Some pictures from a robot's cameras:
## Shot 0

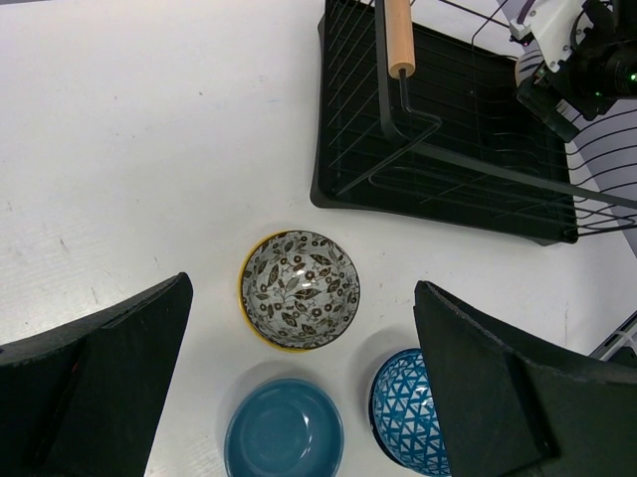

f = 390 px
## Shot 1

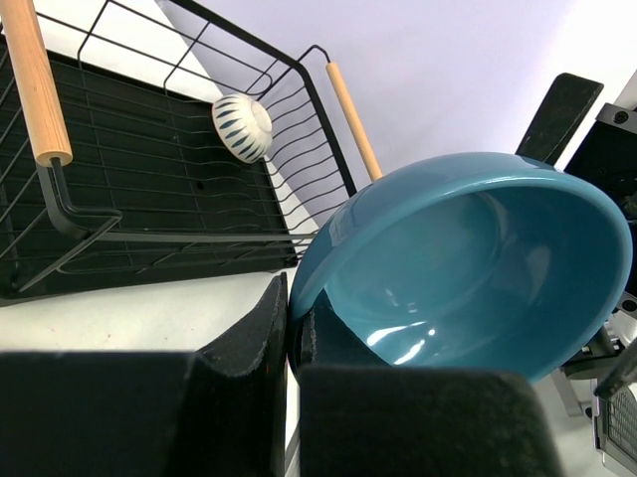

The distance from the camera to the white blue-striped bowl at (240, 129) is 23 in.
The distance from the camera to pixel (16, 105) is 16 in.
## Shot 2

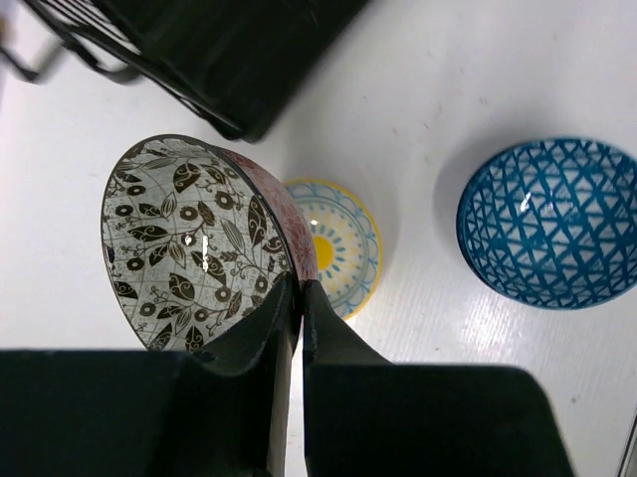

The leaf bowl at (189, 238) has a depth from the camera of 8 in.
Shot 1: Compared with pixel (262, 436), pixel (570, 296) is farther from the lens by 3 in.
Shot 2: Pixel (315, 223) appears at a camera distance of 14 in.
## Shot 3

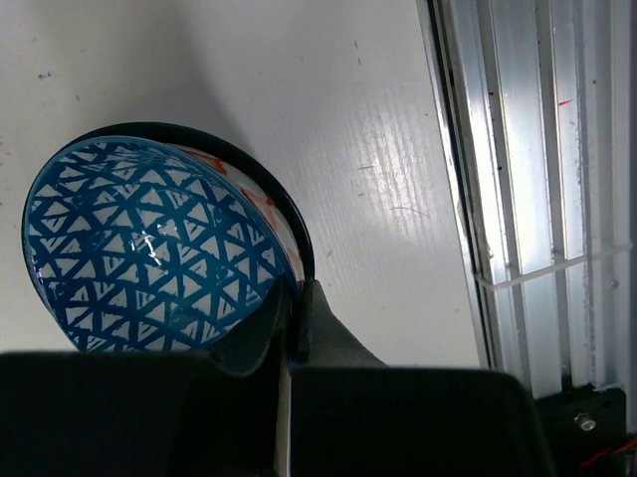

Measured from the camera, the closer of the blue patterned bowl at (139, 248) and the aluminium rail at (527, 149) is the blue patterned bowl.
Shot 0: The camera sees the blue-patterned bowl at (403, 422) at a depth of 16 in.
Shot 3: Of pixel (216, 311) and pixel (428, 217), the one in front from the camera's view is pixel (216, 311).
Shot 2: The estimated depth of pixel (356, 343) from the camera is 3 in.
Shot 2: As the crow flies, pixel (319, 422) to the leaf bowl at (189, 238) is 7 in.
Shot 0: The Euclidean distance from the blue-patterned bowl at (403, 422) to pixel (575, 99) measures 17 in.
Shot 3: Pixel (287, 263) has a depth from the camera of 5 in.
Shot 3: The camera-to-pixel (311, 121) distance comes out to 8 in.
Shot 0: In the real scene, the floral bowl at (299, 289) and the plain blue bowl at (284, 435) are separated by 6 in, point to point.
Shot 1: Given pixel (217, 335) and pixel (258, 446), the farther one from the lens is pixel (217, 335).
